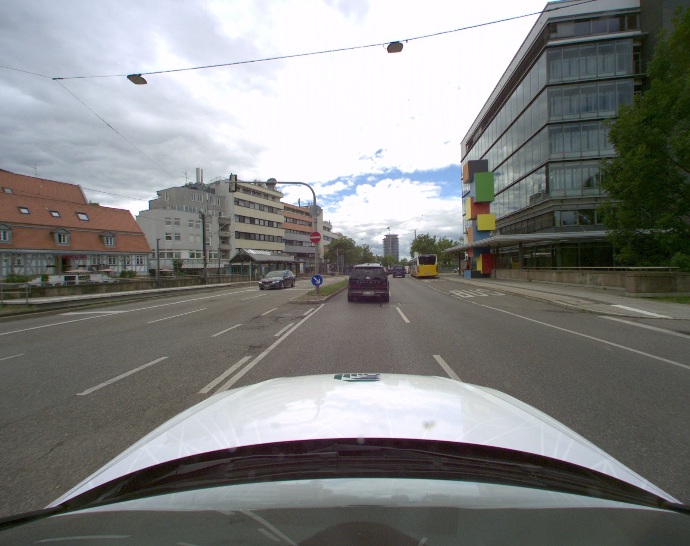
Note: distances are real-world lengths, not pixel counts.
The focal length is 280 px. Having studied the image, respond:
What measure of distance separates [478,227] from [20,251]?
48802 millimetres

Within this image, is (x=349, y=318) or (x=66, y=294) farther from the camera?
(x=66, y=294)

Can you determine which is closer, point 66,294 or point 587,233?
point 66,294

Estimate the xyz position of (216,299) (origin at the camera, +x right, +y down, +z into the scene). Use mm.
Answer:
(-6973, 1400, 15683)

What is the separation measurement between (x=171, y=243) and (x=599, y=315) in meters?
61.0

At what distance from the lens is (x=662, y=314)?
7709 mm

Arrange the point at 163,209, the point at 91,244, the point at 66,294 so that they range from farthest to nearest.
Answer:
the point at 163,209, the point at 91,244, the point at 66,294

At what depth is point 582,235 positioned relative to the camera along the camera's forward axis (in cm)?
2024

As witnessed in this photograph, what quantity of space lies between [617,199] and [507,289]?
6819 mm

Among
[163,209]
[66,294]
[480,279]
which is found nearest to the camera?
[66,294]

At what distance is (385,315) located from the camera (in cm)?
914

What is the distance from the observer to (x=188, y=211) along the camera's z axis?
185ft

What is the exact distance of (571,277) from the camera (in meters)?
16.2

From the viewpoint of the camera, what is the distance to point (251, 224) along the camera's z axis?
227ft

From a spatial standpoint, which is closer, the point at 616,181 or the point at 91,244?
the point at 616,181

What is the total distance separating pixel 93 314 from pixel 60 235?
36281 millimetres

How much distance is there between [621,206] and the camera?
44.5 feet

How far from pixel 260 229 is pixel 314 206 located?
200 feet

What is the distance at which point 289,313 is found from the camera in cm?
997

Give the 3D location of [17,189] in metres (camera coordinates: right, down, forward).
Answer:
(-48.87, -12.27, 43.47)

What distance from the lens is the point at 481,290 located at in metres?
17.1

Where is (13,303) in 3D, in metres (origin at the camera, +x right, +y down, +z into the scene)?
(-16.64, 1.48, 14.78)

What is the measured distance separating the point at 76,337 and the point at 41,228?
40364 mm
